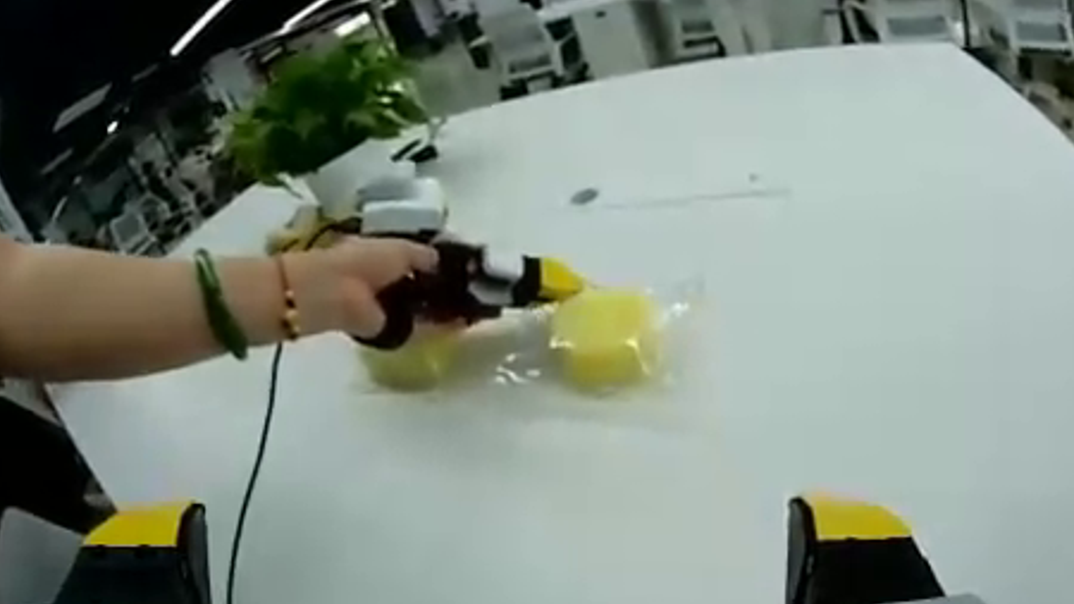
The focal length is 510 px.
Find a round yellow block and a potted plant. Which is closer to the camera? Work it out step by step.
Round yellow block: at (605, 330), depth ≈ 35.8 cm
Potted plant: at (335, 99), depth ≈ 76.6 cm
Compare the depths: 35.8 < 76.6
Closer: round yellow block
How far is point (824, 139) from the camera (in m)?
0.52
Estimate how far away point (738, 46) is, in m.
2.34
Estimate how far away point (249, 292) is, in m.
0.29
